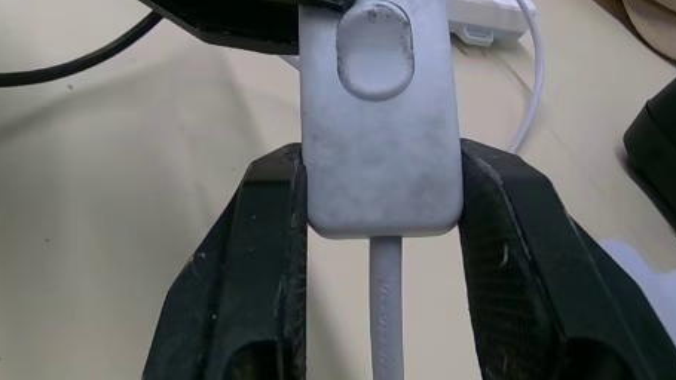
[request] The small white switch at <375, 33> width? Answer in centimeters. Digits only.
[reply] 1.2
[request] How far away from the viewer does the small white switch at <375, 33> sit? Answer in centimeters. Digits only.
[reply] 9.3
